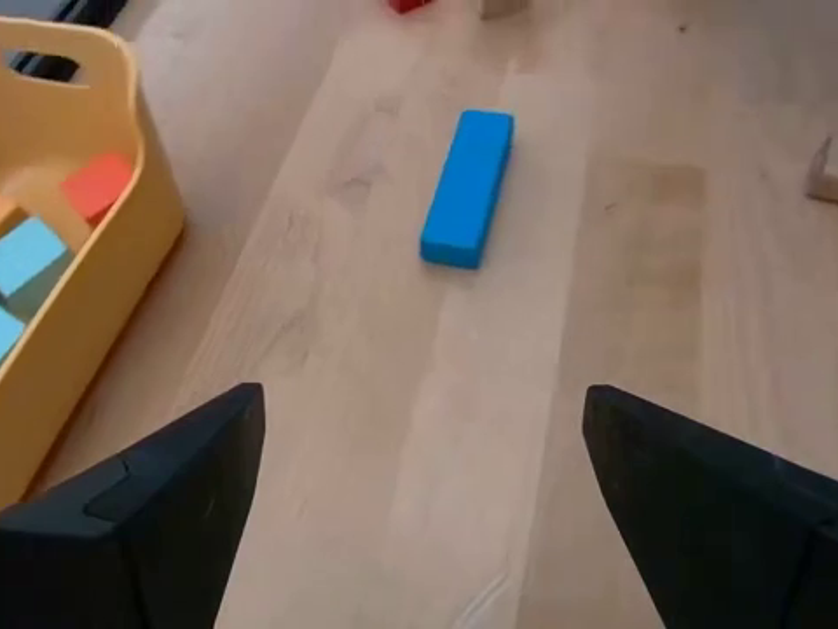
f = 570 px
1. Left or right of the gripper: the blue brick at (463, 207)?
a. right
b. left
a.
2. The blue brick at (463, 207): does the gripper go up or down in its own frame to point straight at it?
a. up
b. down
a.
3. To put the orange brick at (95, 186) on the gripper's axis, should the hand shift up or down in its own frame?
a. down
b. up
b.
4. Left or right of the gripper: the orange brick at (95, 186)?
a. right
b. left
b.
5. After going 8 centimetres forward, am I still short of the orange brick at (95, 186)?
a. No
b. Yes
b.
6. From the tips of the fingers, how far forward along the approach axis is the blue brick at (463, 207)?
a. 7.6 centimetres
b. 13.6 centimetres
b.
